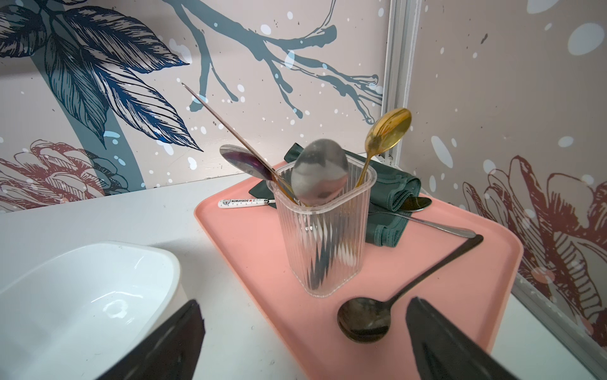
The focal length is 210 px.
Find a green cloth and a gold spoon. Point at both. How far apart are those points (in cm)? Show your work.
Green cloth: pixel (397, 185), depth ~ 31.7 cm
Gold spoon: pixel (390, 127), depth ~ 20.2 cm
Gap across the image ~ 7.5 cm
Depth gap = 31.7 - 20.2 = 11.5 cm
Straight-line distance = sqrt(gap across the image**2 + depth gap**2) = sqrt(7.5**2 + 11.5**2) = 13.7 cm
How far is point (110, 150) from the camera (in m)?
0.46
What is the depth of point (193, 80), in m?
0.43
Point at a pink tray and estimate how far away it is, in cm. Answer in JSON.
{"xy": [466, 289], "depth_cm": 21.6}
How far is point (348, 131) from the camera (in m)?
0.54
